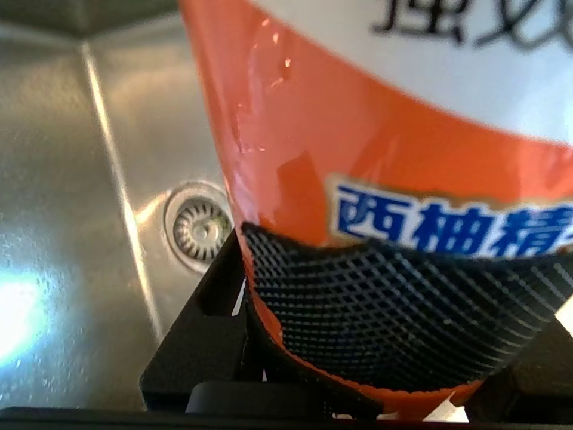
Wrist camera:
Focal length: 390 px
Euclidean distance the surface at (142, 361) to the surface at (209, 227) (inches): 8.6
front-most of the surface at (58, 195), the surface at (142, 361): surface at (58, 195)
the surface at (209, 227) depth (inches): 17.8
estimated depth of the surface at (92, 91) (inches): 18.6
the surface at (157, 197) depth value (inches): 18.7
